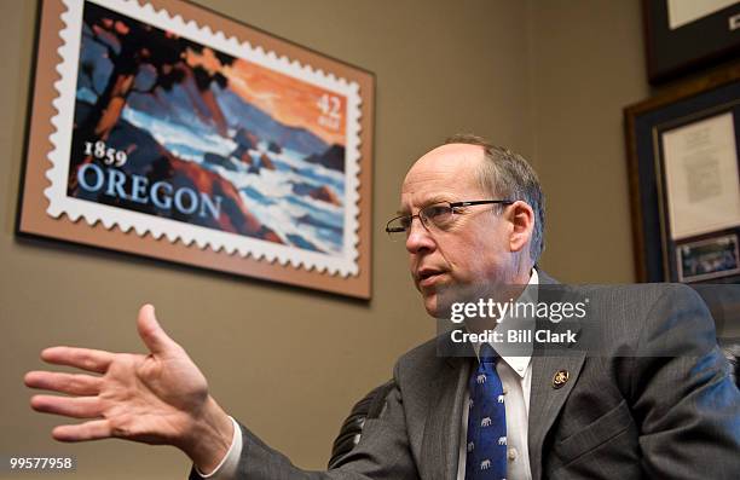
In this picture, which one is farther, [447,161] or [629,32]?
[629,32]

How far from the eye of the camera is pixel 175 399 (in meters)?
1.26

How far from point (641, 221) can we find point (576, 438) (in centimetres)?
162

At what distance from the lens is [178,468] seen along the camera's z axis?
7.67 feet

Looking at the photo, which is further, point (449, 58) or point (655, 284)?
point (449, 58)

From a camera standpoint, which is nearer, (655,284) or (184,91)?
(655,284)

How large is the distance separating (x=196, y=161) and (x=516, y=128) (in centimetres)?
147

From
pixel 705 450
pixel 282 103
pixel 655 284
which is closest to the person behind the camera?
pixel 705 450

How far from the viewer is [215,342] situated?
2.49 m

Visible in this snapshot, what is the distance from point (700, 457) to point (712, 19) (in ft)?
6.44

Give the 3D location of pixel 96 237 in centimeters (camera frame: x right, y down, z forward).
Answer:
(-73, -1, 231)

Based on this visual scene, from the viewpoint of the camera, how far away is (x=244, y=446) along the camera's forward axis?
4.54 feet

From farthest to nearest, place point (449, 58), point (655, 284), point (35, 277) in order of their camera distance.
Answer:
point (449, 58)
point (35, 277)
point (655, 284)

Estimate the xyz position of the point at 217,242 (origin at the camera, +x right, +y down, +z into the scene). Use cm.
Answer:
(-44, 1, 251)

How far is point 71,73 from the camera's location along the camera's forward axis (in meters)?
2.34

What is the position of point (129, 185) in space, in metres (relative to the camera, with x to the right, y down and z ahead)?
(-0.66, -0.15, 2.39)

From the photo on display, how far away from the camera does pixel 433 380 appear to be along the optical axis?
1.94 meters

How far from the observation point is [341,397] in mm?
2738

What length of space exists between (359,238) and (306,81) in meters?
0.55

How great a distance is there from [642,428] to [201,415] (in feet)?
2.55

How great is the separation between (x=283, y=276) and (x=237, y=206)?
25 centimetres

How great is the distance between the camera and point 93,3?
2426 mm

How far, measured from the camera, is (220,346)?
250 cm
